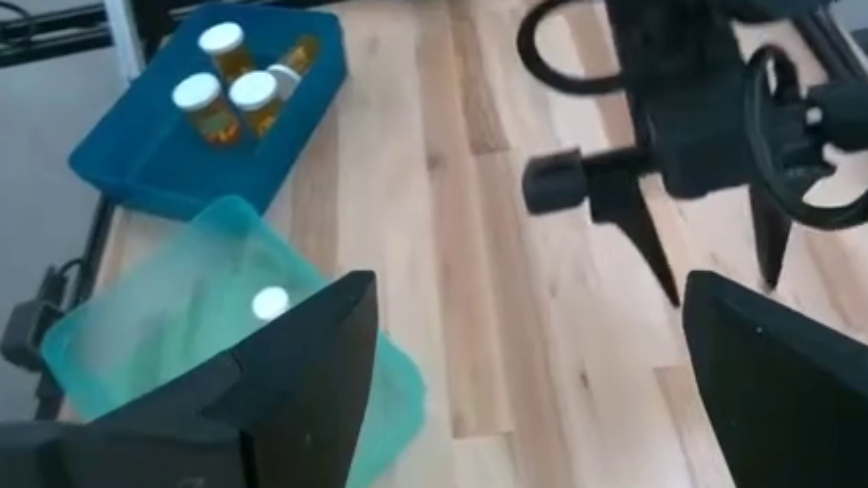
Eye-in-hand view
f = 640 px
### If this photo were printed across a two-page spread, which page would the blue bin at column 142, row 157 be on, right or left?
left

### Which side of the image is free of the teal bin at column 169, row 316, right or left?
right

### To grab the teal bin at column 169, row 316, should the gripper move toward the left or right side of the image?
left

